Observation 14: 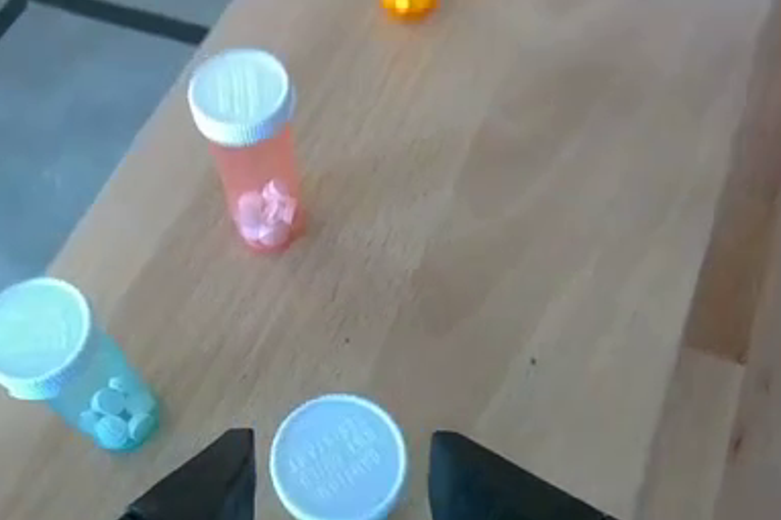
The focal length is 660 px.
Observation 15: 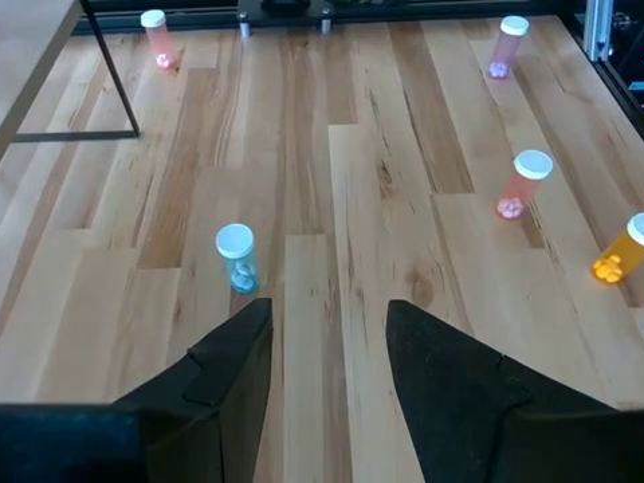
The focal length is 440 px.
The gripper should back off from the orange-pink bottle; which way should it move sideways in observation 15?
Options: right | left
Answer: left
